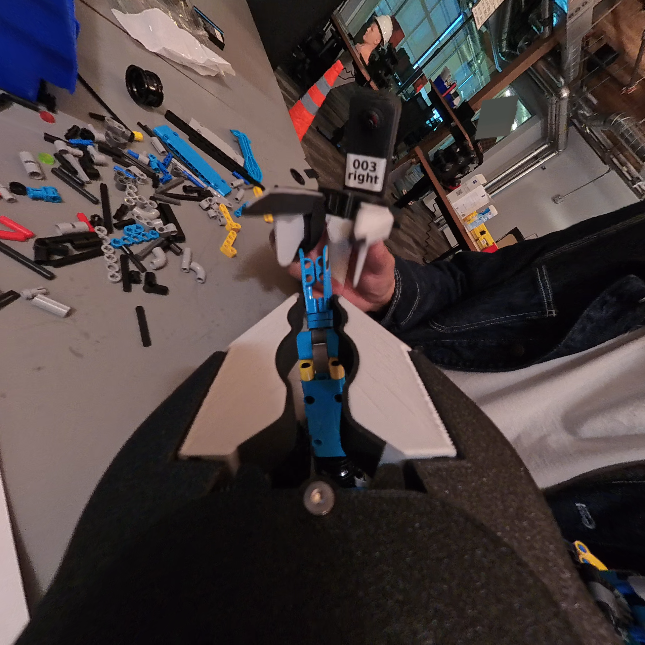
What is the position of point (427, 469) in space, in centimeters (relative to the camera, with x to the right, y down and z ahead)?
(2.4, 3.3, 6.0)

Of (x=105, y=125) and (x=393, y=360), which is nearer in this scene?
(x=393, y=360)

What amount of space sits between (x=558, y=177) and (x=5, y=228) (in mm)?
6900

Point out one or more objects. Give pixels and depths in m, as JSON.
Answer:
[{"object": "blue brick assembly", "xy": [323, 401], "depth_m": 0.149}]

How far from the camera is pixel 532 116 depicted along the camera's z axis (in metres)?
4.923

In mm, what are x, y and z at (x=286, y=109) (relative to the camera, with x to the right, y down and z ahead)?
(-80, -475, 604)

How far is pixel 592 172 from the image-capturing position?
450.5cm

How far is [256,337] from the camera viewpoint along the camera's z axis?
0.330 ft

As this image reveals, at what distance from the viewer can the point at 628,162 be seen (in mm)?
3843

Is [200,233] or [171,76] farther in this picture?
[171,76]

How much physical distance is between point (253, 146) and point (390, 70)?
3.387m

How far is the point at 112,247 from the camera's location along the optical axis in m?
0.203

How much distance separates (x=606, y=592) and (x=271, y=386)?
202mm

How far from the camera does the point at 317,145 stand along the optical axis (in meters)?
2.799

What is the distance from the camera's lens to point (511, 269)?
0.396m

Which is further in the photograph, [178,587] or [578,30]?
[578,30]

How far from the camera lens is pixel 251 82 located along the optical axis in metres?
0.531

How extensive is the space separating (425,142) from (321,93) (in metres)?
3.433
